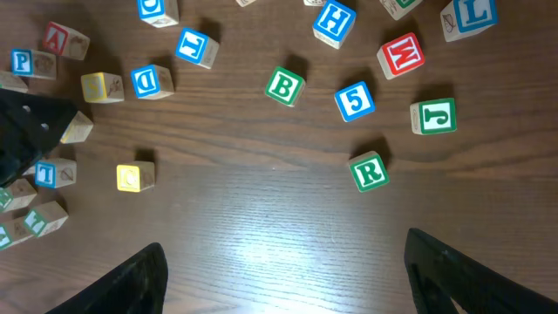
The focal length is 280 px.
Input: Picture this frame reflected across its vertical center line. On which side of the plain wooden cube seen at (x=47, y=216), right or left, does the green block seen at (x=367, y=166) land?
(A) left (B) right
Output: A
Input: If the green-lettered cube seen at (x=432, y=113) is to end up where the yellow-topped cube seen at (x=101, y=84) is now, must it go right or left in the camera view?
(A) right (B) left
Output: B
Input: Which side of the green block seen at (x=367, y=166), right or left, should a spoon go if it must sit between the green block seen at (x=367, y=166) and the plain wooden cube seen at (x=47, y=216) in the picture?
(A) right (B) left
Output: B
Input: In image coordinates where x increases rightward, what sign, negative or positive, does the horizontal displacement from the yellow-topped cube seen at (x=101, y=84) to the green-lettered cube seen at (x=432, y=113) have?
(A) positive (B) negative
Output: A
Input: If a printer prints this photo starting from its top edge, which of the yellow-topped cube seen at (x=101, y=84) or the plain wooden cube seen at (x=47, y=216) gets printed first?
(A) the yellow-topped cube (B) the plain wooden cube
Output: A
